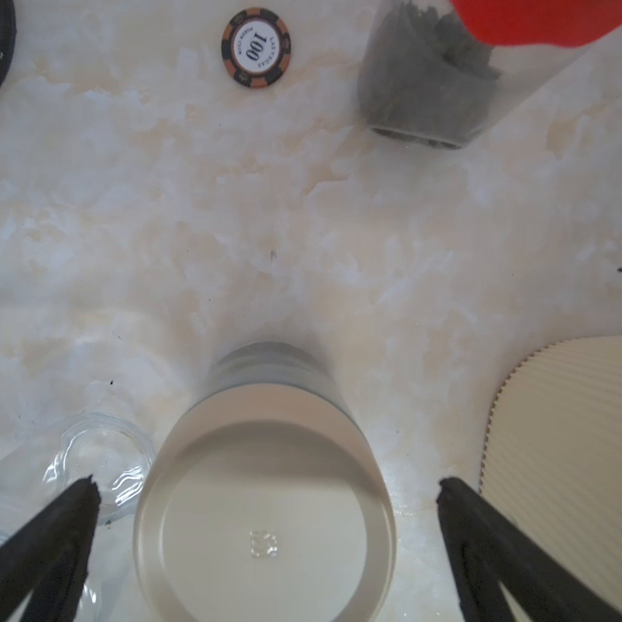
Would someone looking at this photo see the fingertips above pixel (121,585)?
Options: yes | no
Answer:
yes
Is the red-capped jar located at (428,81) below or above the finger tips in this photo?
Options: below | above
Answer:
above
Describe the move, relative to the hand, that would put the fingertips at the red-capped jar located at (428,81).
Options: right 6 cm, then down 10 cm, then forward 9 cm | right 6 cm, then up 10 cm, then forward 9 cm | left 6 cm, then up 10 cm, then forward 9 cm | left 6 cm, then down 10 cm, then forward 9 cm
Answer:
right 6 cm, then up 10 cm, then forward 9 cm
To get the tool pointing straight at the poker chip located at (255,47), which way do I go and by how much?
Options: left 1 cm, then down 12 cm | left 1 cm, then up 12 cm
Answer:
left 1 cm, then up 12 cm
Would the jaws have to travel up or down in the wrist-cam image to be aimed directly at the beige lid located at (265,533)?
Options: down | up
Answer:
down
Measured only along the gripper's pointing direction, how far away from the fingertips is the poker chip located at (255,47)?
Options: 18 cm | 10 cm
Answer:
18 cm
